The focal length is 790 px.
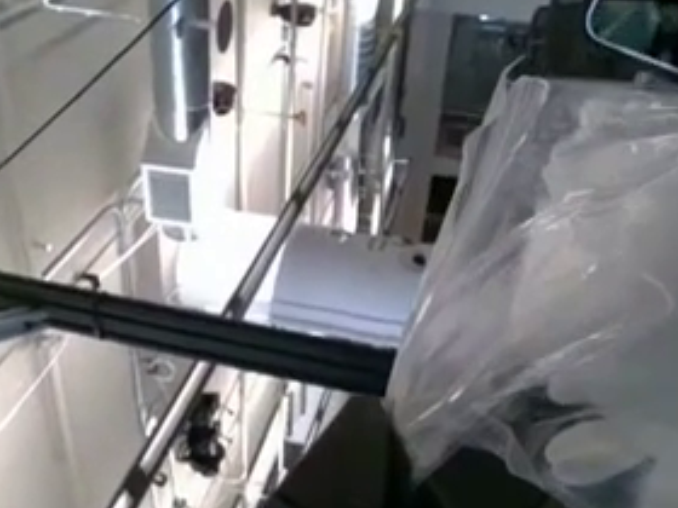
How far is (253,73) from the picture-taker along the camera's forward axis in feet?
14.611

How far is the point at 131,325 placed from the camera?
0.665 m

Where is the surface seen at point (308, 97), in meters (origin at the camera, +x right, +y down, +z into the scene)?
(-0.189, -0.948, 4.842)

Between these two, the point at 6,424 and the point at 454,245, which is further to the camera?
the point at 6,424

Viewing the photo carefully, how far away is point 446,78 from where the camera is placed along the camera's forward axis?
511.2 centimetres

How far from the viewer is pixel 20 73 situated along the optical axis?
2920 mm

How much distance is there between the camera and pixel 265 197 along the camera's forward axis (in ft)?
15.384

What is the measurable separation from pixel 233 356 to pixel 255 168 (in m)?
3.989

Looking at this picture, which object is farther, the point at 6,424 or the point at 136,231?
the point at 136,231

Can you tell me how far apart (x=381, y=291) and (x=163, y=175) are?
111.8cm

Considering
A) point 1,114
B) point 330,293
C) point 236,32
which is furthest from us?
point 236,32

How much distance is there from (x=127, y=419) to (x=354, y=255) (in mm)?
1490

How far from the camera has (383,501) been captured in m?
0.073

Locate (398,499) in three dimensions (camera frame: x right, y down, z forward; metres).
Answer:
(0.006, 0.027, 0.085)

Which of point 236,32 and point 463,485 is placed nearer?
point 463,485

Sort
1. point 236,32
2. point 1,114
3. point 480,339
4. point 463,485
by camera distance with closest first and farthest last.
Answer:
1. point 463,485
2. point 480,339
3. point 1,114
4. point 236,32

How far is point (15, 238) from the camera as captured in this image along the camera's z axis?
306.2 centimetres

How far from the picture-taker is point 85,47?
3282 millimetres

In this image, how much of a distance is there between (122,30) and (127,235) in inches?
36.41

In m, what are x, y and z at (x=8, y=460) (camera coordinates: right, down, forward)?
(-1.388, 0.869, 3.200)

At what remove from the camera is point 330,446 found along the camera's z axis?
8.6 cm

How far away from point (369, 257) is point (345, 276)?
15.7 cm

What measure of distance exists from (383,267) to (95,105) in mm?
1472
